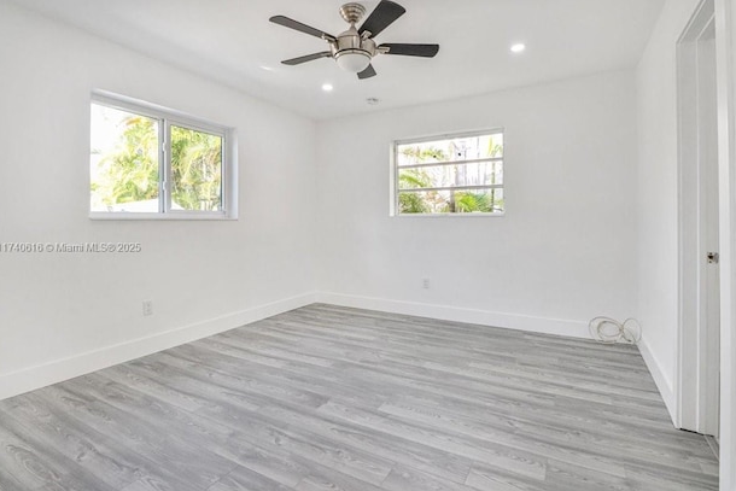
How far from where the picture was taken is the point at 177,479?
1573 mm

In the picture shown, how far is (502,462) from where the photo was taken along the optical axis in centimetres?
165

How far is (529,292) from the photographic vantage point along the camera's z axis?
372 cm

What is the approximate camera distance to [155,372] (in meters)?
2.74

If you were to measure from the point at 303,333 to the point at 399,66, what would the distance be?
2.71 meters

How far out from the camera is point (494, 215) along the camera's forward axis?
3879 millimetres

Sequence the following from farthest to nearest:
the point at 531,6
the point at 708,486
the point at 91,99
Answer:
the point at 91,99, the point at 531,6, the point at 708,486

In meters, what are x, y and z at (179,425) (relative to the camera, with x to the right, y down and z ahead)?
(-1.05, 1.01, 2.01)

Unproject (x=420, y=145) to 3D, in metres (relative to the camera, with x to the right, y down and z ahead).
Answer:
(0.66, -1.24, 4.44)

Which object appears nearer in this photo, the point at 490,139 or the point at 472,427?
the point at 472,427

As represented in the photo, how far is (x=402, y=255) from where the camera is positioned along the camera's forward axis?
4.45m

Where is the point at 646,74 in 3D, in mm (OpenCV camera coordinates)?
(2206, -1357, 2810)

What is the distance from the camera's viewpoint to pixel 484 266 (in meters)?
3.94

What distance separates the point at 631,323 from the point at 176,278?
424 centimetres

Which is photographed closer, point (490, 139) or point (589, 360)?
point (589, 360)

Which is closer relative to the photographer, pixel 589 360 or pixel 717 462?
pixel 717 462

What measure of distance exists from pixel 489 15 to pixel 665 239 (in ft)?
6.10

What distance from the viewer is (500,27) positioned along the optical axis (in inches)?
100

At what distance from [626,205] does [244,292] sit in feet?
13.0

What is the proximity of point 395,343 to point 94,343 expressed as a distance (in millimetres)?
2439

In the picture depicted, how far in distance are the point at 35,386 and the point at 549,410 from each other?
3.35m

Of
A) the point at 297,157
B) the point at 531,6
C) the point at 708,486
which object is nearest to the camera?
the point at 708,486

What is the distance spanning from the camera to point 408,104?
427cm
